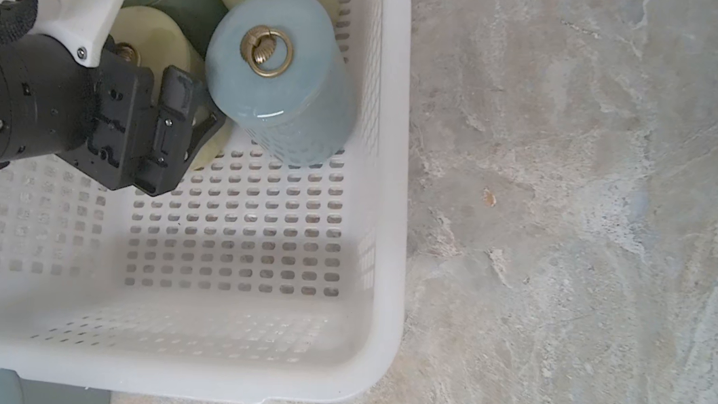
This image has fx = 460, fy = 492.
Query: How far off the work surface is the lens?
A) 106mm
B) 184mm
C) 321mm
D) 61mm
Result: C) 321mm
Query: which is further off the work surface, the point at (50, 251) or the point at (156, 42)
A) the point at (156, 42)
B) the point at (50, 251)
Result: A) the point at (156, 42)
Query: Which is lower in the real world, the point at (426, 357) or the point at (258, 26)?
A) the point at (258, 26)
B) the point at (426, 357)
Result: B) the point at (426, 357)
